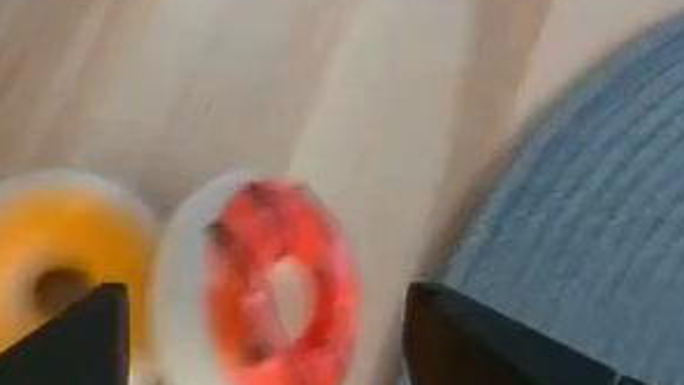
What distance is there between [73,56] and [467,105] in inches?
3.63

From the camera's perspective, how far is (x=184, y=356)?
12.1 cm

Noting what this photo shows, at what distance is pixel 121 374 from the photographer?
89 mm

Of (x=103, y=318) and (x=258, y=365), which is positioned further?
(x=258, y=365)

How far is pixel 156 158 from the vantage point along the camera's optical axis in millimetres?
156

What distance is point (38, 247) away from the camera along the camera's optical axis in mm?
128

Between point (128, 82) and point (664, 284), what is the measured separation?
133 mm

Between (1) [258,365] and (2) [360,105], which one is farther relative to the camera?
(2) [360,105]

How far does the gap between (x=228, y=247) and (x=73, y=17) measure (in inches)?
2.74

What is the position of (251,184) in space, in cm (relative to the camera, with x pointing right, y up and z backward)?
(-1.6, 0.1, -13.3)

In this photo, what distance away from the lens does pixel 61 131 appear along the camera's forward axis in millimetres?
150

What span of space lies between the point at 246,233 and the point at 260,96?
5.0 centimetres

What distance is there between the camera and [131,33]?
6.32 inches

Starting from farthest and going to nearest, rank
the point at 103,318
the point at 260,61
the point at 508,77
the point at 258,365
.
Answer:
the point at 508,77 → the point at 260,61 → the point at 258,365 → the point at 103,318

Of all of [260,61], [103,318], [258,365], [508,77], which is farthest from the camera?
[508,77]

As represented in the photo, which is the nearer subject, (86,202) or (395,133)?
(86,202)

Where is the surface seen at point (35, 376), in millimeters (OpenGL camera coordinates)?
(-30, -18, -71)

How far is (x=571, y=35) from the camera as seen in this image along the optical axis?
202 mm

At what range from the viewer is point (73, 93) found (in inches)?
6.01

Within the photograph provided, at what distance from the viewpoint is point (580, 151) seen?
193mm

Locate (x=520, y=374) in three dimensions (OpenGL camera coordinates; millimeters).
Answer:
(18, -19, -83)

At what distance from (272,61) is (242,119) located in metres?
0.02
